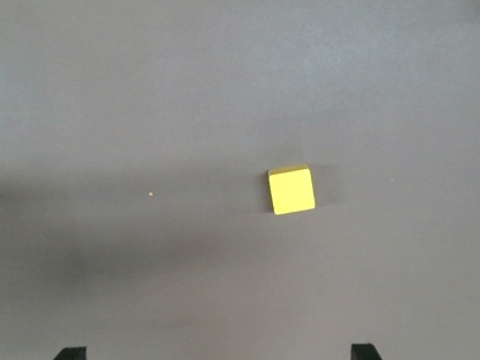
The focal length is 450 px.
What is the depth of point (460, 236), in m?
0.586
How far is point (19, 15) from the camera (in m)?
0.550
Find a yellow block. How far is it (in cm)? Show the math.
Pixel: (290, 183)
Endpoints: (287, 167), (295, 210)
Size in the image = sqrt((295 - 287)^2 + (210 - 167)^2) = 44 px
Physical size: about 5.3 cm
Depth = focal length * physical size / size in the image = 450 * 5.3 / 44 = 54.2 cm
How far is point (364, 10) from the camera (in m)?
0.536
